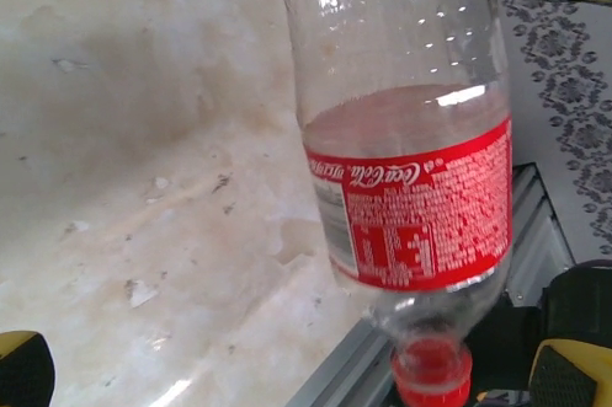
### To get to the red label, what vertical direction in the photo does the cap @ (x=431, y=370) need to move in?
up

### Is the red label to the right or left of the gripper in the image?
right

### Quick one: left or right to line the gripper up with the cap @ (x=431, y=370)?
right

